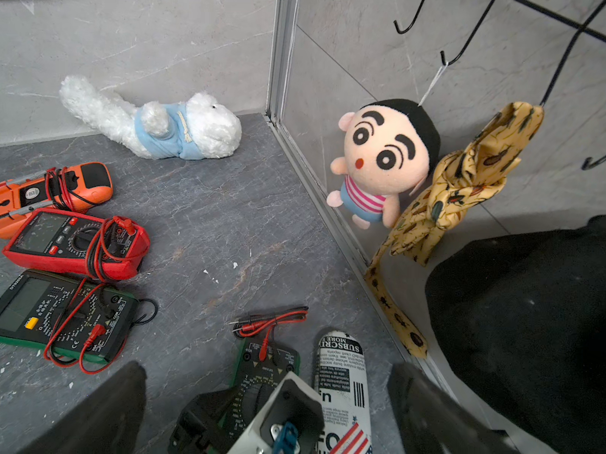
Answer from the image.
- What distance separates pixel (452, 144) from the camera?
- 33.4 centimeters
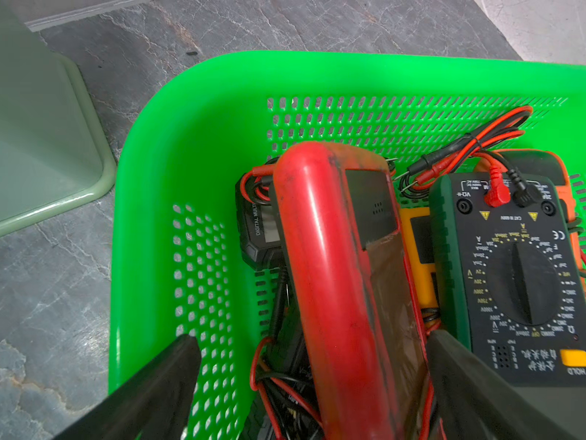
- What distance separates pixel (101, 365) from the camera?
- 17.3 centimeters
